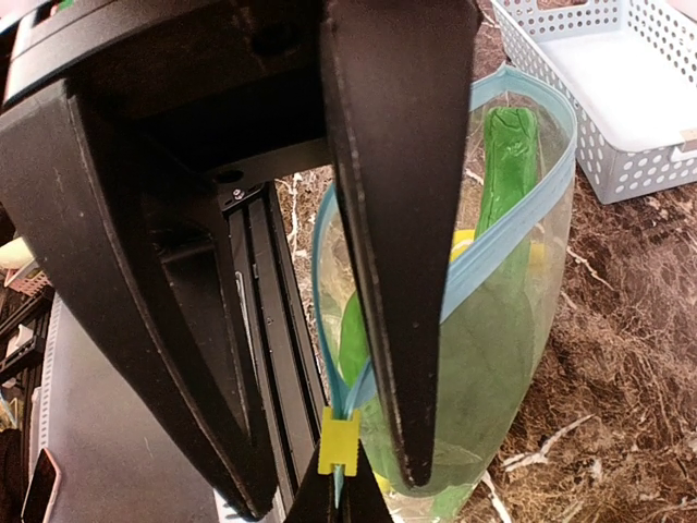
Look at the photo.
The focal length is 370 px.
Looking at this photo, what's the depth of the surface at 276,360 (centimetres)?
32 centimetres

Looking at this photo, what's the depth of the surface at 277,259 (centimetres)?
38 centimetres

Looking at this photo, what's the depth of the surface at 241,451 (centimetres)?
6 centimetres

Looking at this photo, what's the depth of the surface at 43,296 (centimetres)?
56 centimetres

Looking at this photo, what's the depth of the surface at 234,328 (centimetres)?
8 centimetres

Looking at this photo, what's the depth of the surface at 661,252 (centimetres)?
22 centimetres

